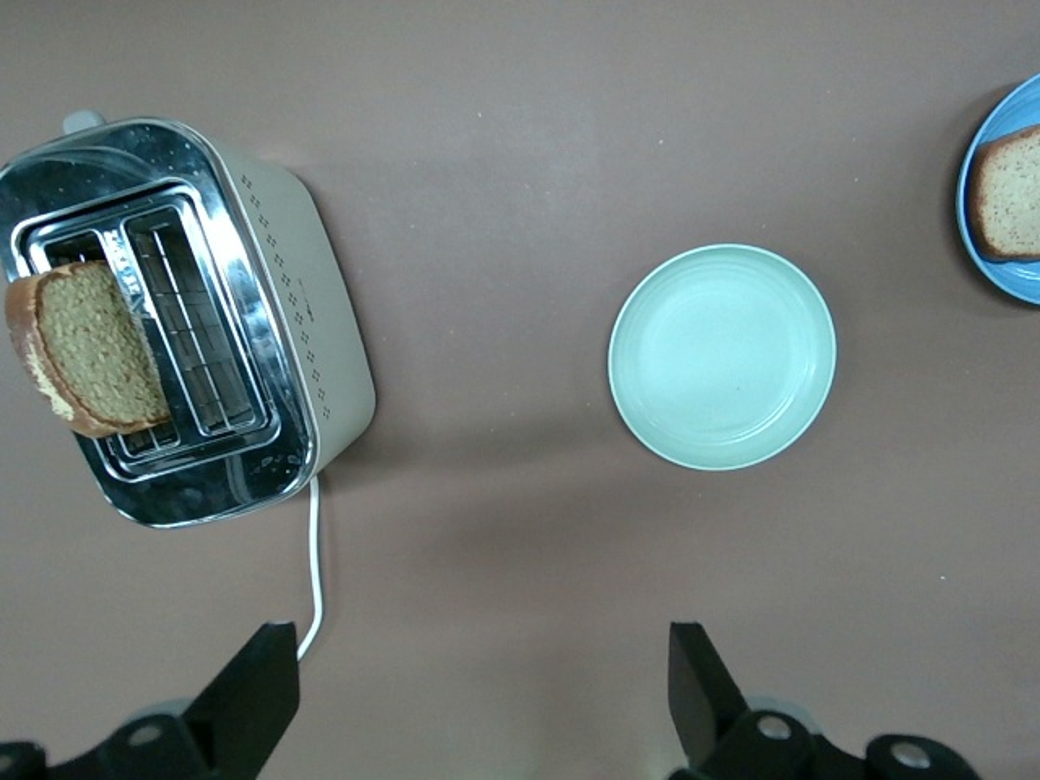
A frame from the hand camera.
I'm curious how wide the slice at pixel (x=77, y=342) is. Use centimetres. 7.2
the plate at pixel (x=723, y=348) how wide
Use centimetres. 20.1
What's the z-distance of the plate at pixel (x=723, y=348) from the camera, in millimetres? 566
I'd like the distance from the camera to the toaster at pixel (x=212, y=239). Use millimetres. 377
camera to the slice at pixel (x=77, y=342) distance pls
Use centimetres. 36.4
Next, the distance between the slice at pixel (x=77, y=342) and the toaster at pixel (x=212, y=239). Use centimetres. 9.7
